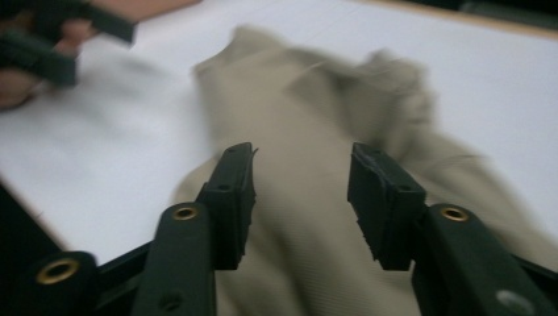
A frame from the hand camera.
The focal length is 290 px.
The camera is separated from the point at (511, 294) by 1.8 in.
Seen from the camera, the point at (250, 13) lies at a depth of 16.7 in.
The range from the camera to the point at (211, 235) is 2.5 in.
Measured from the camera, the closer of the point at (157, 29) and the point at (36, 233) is the point at (36, 233).
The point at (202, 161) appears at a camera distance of 8.3 in.
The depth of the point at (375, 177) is 3.2 in.
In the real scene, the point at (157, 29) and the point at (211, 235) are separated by 15.6 in, point to point.
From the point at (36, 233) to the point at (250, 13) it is 14.9 in.
